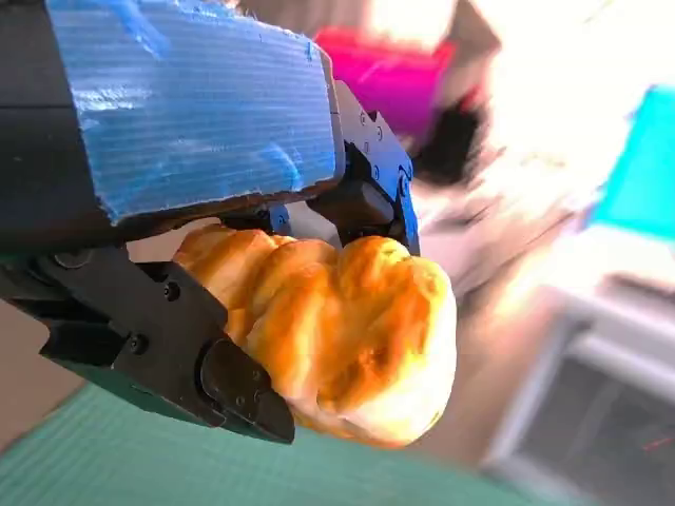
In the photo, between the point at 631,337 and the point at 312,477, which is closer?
the point at 312,477

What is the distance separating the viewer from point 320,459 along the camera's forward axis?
0.35 m

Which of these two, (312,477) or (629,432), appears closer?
(312,477)

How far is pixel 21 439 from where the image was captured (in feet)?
0.97

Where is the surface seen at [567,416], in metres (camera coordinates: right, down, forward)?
(0.568, 0.395, 1.004)

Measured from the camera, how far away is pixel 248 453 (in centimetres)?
33.6

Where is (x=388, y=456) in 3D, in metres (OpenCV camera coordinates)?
(0.048, 0.183, 0.374)

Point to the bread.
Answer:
(338, 332)

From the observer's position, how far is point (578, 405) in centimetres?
99.2

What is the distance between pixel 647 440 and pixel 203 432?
110.7cm

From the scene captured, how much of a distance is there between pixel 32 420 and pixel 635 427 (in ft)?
3.92

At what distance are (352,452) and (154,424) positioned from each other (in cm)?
17.2

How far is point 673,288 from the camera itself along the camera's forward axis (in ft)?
3.20

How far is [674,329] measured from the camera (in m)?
0.79

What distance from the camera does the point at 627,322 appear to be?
0.81 meters

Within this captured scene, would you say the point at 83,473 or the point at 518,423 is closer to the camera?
the point at 83,473

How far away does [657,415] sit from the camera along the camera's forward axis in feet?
3.15

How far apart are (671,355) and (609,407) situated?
26.0 centimetres
